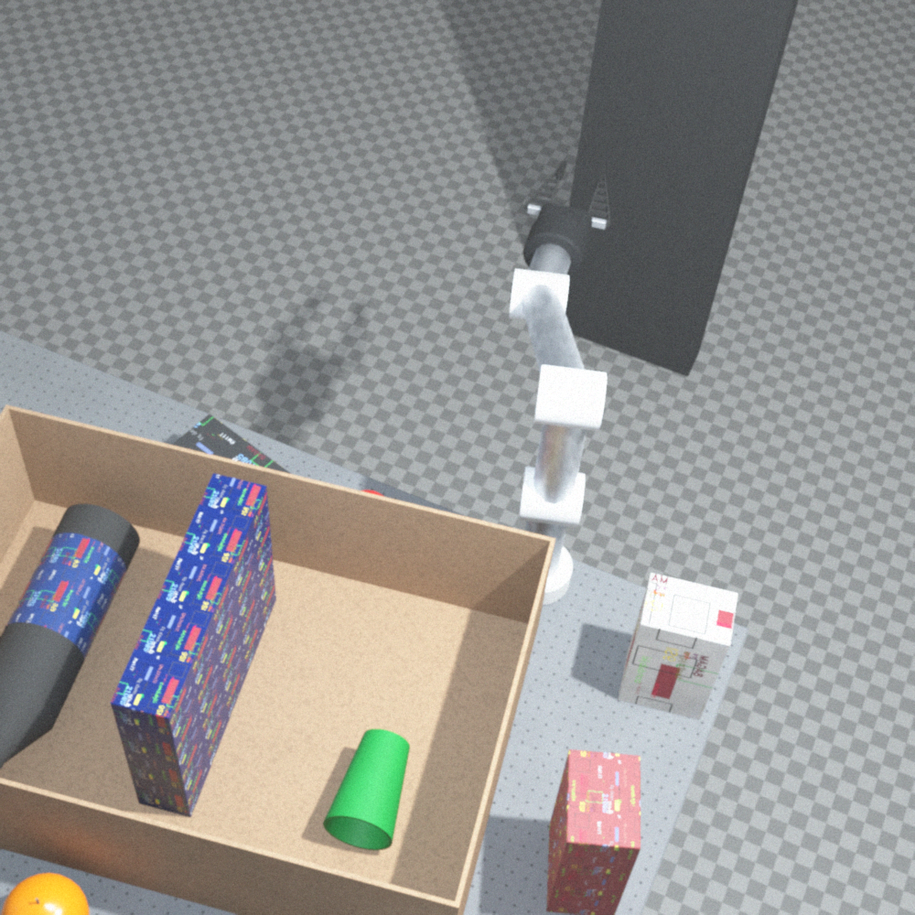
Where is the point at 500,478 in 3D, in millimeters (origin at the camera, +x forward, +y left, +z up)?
(2817, -82, -39)

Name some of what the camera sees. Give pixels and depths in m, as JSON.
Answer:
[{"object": "box", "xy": [678, 646], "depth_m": 1.495}]

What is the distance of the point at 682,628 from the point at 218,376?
163.8 centimetres

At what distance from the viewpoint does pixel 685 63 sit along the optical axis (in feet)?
8.040

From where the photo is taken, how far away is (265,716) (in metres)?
1.567

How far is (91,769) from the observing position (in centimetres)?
151.9

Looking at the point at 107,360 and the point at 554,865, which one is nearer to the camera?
the point at 554,865

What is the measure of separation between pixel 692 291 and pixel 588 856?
1651 millimetres

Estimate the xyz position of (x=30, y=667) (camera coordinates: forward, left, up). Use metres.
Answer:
(1.490, 0.426, -0.210)

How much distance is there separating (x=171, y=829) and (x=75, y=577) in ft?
1.147

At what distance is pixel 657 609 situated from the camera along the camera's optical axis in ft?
4.890

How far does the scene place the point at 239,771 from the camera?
1528mm

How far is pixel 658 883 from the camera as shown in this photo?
7.718 ft

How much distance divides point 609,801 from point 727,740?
121.5cm

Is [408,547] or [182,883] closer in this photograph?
[182,883]

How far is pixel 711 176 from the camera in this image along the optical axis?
8.525 feet

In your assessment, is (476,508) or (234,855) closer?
(234,855)

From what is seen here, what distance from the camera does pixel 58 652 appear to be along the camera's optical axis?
1512 mm
